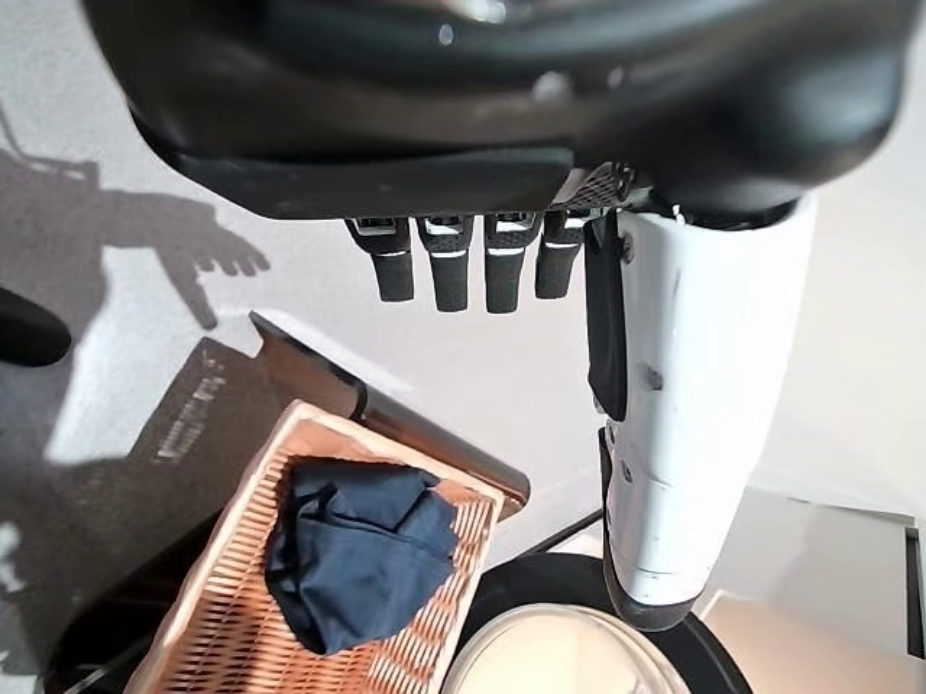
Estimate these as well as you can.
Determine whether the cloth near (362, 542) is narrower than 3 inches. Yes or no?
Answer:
No.
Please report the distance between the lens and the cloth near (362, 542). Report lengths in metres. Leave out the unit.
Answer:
0.317
